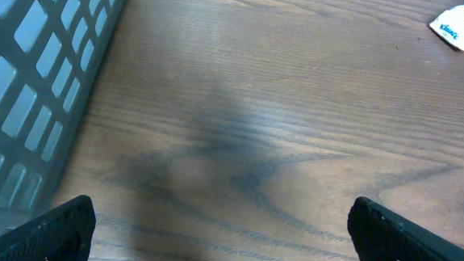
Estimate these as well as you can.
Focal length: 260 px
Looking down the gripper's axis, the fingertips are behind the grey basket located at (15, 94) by 0.057 meters.
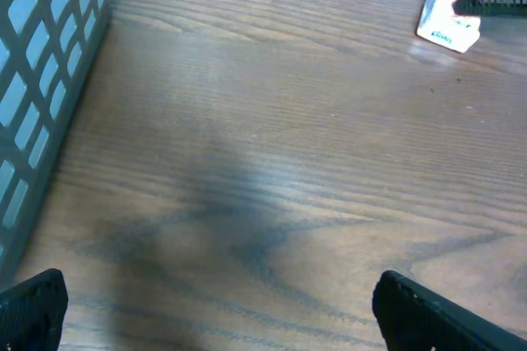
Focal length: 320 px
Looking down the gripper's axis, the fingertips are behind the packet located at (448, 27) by 0.300 meters.
